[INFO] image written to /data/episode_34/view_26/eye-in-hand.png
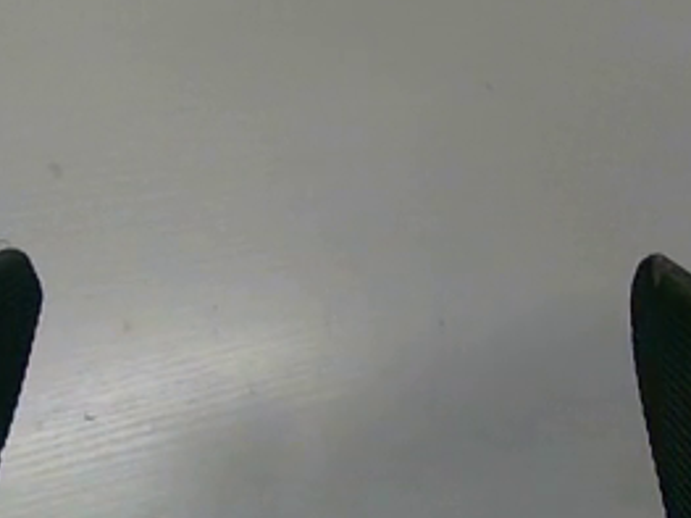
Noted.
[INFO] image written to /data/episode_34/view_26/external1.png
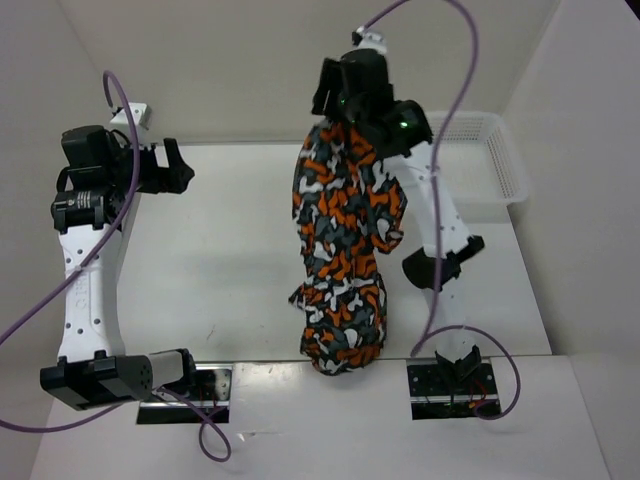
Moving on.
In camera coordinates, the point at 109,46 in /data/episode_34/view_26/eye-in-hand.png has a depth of 19.6 inches.
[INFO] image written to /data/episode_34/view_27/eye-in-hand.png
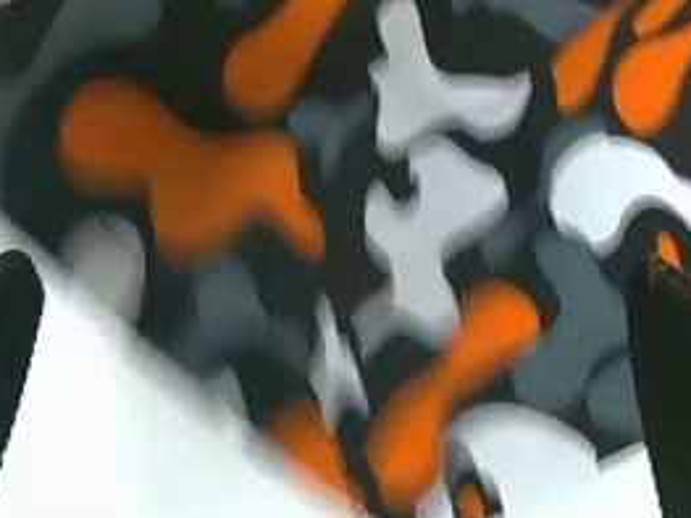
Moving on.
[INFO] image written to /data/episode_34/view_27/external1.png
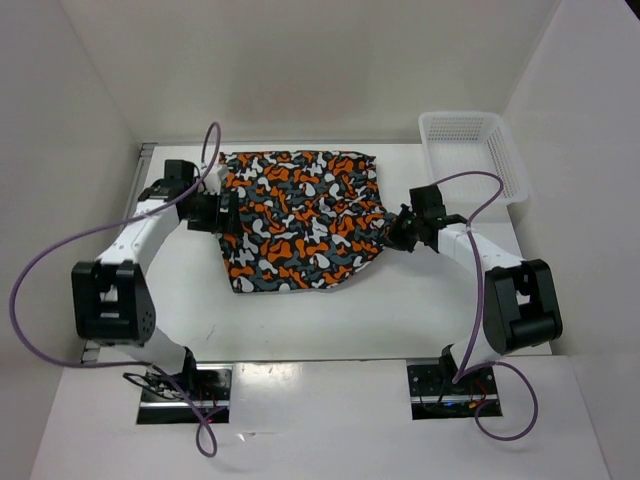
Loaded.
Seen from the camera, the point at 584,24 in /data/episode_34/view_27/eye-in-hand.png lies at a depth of 10.0 inches.
